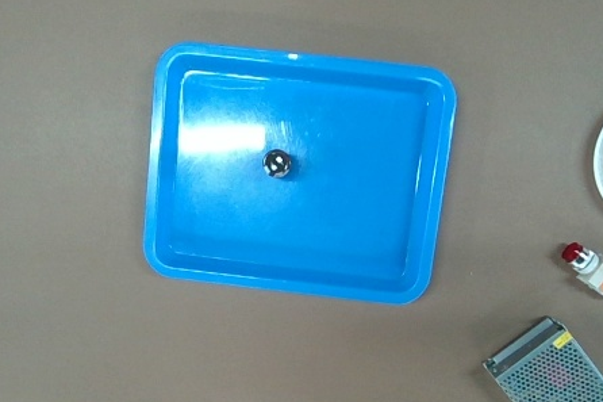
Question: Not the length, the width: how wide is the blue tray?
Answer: 13.1 inches.

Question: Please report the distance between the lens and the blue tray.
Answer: 24.2 inches.

